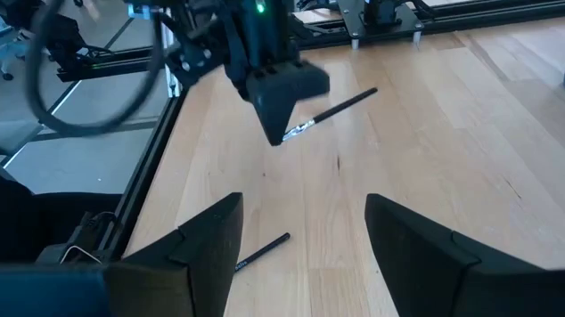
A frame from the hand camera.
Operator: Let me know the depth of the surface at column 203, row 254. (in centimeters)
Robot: 6.5 centimeters
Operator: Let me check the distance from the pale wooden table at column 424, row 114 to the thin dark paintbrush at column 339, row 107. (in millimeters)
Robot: 110 millimeters
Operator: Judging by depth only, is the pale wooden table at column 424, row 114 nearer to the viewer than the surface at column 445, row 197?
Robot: no
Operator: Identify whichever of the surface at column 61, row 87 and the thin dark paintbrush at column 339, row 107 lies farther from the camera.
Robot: the surface at column 61, row 87
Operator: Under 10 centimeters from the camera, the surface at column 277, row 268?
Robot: no
